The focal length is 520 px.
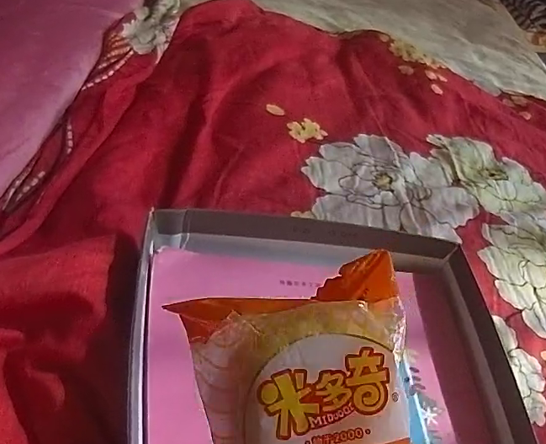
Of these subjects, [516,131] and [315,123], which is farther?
[516,131]

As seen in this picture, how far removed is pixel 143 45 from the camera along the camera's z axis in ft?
1.692

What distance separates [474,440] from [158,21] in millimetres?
538

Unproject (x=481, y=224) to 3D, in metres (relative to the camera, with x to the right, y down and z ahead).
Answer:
(0.186, -0.003, 0.444)

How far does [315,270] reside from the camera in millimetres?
351

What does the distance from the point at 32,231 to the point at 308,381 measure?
11.25 inches

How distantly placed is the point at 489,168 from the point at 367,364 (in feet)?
1.630

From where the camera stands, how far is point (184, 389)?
10.59 inches

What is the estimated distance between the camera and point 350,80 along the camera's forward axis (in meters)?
0.607

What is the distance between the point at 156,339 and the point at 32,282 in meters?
0.080

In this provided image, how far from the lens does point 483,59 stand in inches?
34.56

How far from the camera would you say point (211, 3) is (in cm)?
61.1

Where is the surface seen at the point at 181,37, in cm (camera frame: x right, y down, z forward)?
(-10.6, -21.2, 56.2)

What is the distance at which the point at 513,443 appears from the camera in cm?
27.5

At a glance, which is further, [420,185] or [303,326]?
[420,185]

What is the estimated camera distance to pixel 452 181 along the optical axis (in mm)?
491

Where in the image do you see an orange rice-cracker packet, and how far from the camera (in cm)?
(321, 440), 8.8 cm

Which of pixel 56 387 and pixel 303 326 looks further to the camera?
pixel 56 387

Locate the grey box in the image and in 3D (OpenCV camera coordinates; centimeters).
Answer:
(473,296), at (14.0, 4.9, 34.3)
